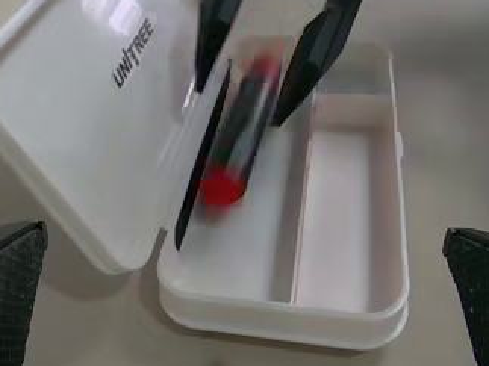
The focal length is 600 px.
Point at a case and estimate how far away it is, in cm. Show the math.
Pixel: (82, 94)
Opposite edges: (17, 13), (406, 268)
Size in pixels = sqrt((406 - 17)^2 + (268 - 13)^2) = 465 px
Actual size: about 15.0 cm
Depth = focal length * actual size / size in pixels = 600 * 15.0 / 465 = 19.4 cm
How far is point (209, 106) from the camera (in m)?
0.279
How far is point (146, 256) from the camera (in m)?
0.207
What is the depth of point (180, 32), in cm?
28.3
